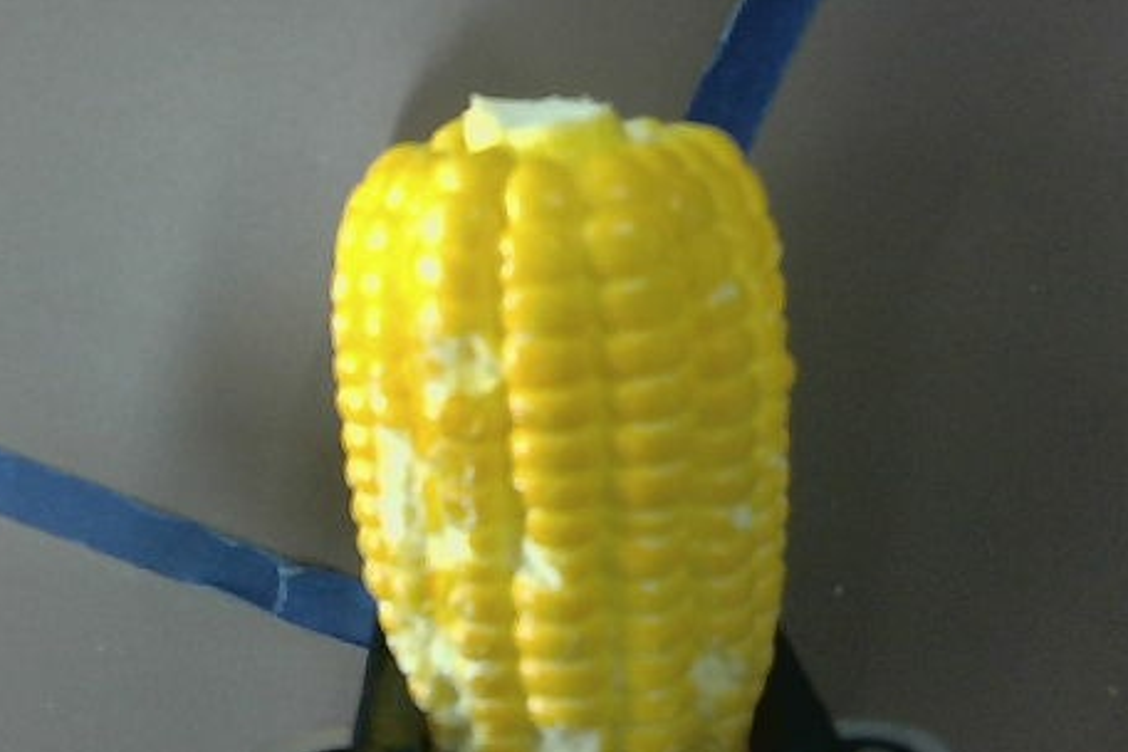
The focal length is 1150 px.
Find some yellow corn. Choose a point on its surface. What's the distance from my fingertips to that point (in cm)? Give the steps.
Where the fingertips would meet: at (570, 670), depth ≈ 16.0 cm
Yellow corn: at (565, 372), depth ≈ 10.7 cm
Ahead = object depth − fingertip depth = 10.7 − 16.0 = -5.3 cm
Right of the fingertips ≈ -0.5 cm
Down from the fingertips ≈ -4.7 cm
Total distance = √(ahead² + right² + down²) = √((-5.3)² + (-0.5)² + (-4.7)²) = 7.1 cm
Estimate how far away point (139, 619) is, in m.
0.17
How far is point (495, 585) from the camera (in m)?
0.11
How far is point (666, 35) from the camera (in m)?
0.16
